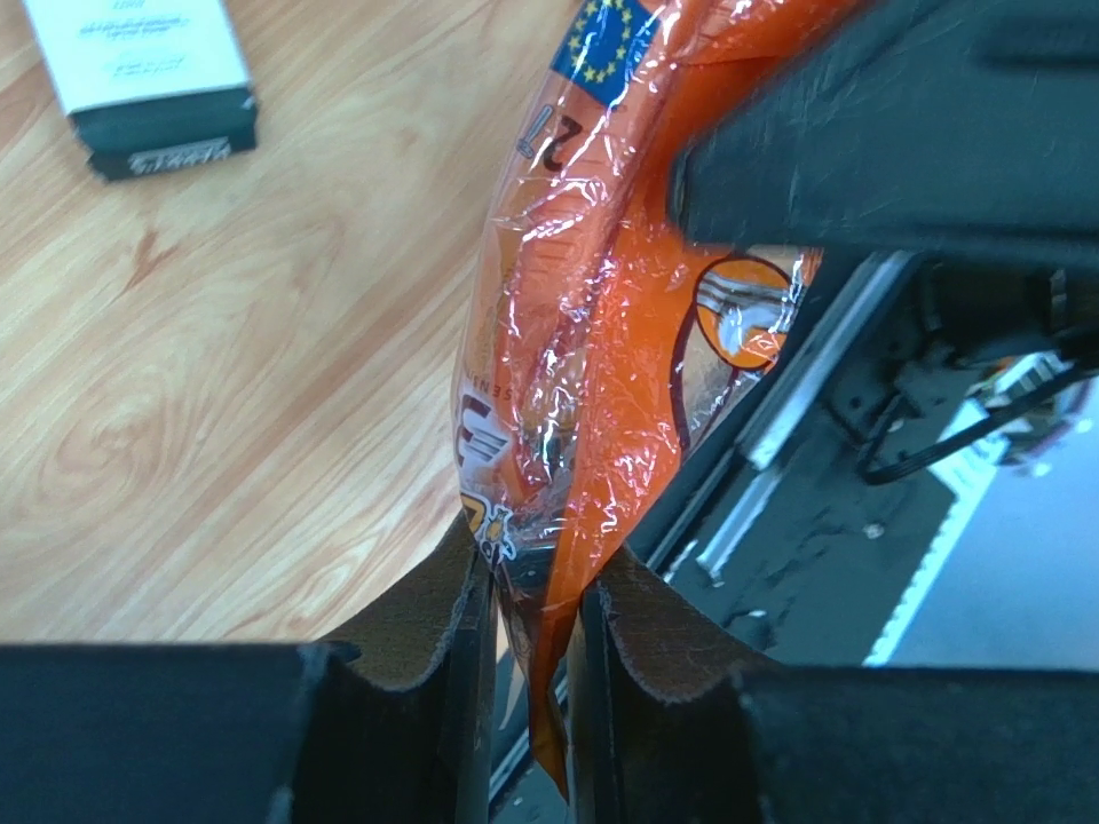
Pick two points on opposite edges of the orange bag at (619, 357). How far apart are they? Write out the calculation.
Physical size: about 3.8 cm
Endpoints: (474, 296), (730, 404)
Size in the image = sqrt((730 - 474)^2 + (404 - 296)^2) = 278 px
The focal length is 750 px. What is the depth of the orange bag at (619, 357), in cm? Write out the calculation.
Distance = focal length * physical size / size in the image = 750 * 3.8 / 278 = 10.3 cm
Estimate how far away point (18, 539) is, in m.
0.25
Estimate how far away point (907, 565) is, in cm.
38.0
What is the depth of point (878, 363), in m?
0.38
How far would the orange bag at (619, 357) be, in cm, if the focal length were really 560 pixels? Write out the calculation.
Distance = focal length * physical size / size in the image = 560 * 3.8 / 278 = 7.7 cm
